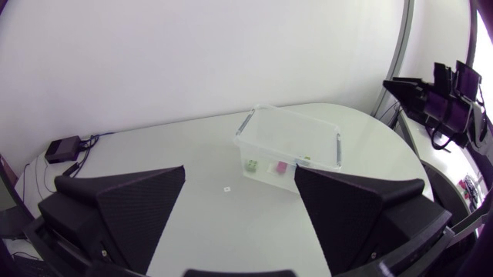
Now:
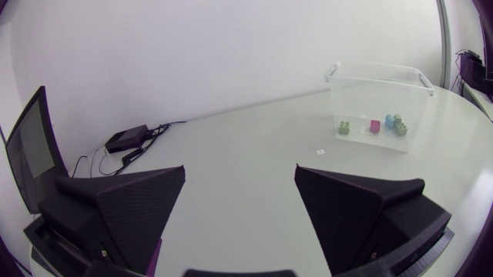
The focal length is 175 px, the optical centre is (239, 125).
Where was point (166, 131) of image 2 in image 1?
[96, 144]
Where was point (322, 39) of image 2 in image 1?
[252, 63]
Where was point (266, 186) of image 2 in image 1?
[183, 219]
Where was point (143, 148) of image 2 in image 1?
[79, 163]
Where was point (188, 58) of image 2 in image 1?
[114, 75]
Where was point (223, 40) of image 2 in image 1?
[150, 59]
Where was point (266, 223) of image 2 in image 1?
[185, 249]
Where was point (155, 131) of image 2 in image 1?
[88, 143]
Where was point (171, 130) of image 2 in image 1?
[100, 143]
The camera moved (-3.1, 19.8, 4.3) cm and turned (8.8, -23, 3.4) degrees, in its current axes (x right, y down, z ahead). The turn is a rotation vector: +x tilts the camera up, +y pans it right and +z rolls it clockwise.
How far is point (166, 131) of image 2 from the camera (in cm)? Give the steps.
In image 1: (96, 144)
Lens distortion: too large to triangulate
Depth: about 75.5 cm
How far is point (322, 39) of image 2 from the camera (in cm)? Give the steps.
In image 1: (252, 63)
Lens distortion: too large to triangulate
Depth: about 61.6 cm
